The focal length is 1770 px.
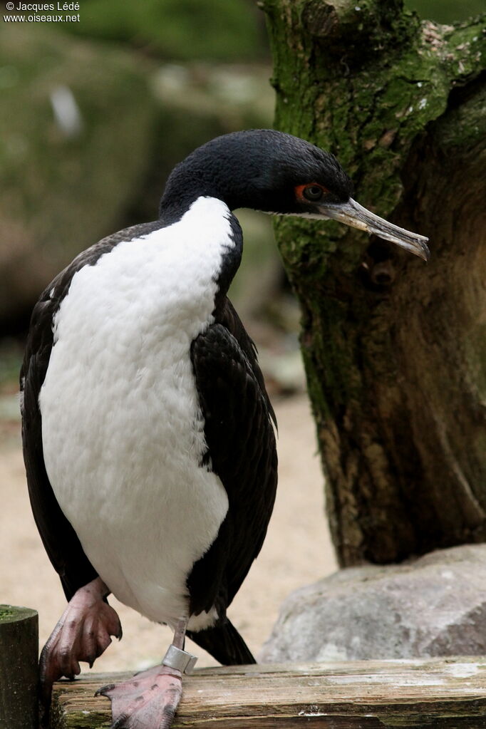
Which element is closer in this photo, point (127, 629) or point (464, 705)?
point (464, 705)

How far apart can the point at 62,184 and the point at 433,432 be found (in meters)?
10.3

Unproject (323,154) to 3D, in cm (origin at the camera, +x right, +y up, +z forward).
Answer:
(22, 56, 473)

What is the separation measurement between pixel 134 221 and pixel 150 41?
5323 mm

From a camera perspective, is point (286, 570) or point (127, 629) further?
point (286, 570)

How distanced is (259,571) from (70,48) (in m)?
9.25

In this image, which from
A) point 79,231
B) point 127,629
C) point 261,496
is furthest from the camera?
point 79,231

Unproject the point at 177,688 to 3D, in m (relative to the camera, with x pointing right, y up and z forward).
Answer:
(-0.17, -0.83, 4.53)

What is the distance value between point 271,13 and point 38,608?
4191 millimetres

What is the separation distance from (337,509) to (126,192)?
36.2ft

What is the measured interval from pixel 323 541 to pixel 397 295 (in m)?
5.24

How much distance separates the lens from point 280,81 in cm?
596

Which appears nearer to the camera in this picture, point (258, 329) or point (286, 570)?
point (286, 570)

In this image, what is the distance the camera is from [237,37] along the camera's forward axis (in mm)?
23672

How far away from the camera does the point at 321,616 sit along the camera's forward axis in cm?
642

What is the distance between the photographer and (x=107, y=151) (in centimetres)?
1728

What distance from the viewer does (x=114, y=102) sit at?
57.1 feet

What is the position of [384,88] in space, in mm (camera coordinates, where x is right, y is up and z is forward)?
(443, 865, 5547)

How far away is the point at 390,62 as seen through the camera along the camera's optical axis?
18.3ft

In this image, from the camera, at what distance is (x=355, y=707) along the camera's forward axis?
426 centimetres

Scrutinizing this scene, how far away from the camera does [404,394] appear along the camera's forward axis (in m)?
6.43

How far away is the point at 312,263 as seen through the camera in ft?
19.1

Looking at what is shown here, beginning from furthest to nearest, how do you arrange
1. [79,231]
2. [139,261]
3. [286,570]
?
[79,231] > [286,570] > [139,261]
